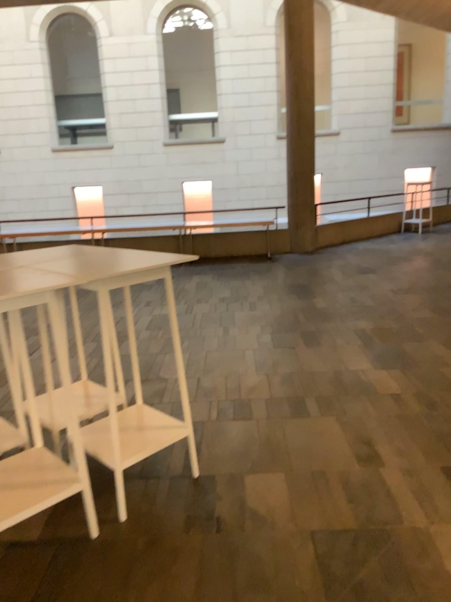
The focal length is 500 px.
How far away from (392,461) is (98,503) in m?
1.56

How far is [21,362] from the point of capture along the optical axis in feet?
8.27

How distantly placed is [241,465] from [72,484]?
96 cm

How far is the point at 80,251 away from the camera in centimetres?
250

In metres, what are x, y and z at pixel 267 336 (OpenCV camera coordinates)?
(0.43, 0.42, 4.94)

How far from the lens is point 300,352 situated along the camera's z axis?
4.47 meters

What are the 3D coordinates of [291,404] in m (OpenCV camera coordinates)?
(0.46, 0.77, 3.47)

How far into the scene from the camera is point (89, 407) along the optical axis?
2928 mm

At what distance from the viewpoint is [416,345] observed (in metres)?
4.47

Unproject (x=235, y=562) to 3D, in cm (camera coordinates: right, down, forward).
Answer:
(4, 110, 206)

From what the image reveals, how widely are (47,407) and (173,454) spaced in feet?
2.57

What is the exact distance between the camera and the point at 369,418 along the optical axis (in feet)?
10.5

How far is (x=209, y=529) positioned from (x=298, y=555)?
420mm

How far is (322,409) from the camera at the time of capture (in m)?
3.37

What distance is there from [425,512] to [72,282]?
6.26 feet

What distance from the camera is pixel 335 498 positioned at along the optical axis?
2.42 metres

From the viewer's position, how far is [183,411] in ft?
8.30

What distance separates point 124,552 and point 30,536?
474mm
